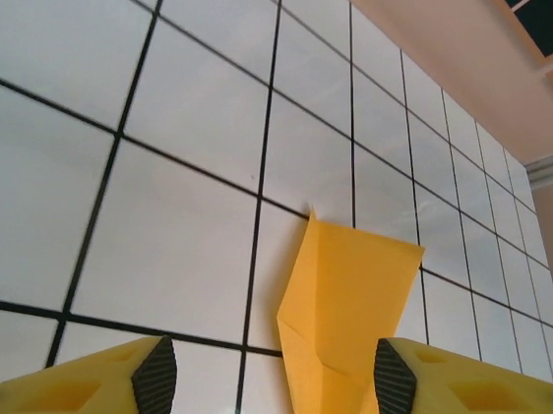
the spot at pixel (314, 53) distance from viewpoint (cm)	37.3
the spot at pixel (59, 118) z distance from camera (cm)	19.6
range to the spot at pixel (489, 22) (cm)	50.2
